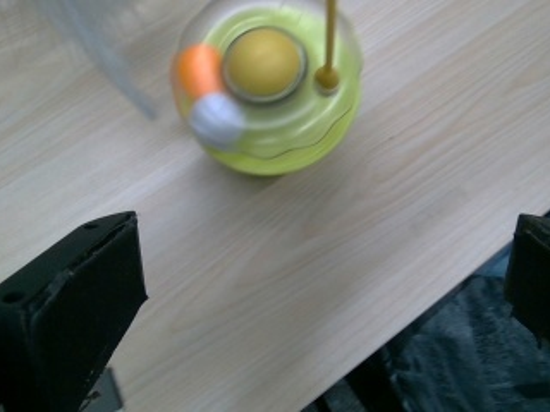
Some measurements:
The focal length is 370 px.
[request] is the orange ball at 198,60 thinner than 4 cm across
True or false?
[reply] true
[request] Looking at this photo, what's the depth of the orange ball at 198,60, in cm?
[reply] About 16.2 cm from the camera.
